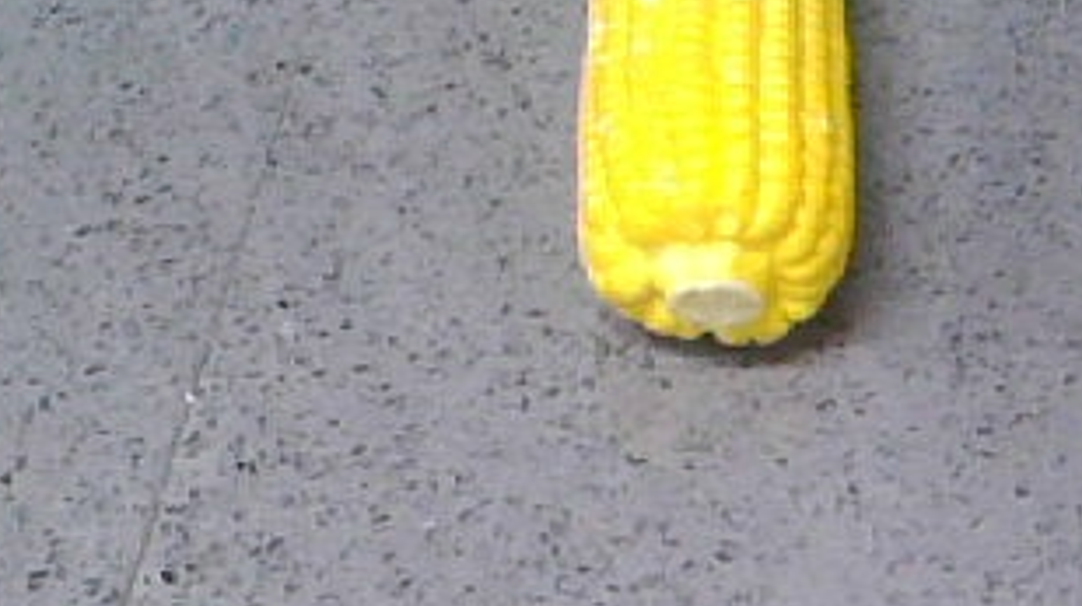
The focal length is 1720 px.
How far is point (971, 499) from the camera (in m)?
0.312
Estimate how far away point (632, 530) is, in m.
0.308
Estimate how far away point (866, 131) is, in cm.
36.2
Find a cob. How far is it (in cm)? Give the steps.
Position in the image: (712, 124)
Edges: (590, 5), (842, 5)
Span in the image = 842 - 590 = 252 px
Physical span ≈ 4.8 cm
Distance = focal length · physical span / span in the image = 1720 · 4.8 / 252 = 32.8 cm
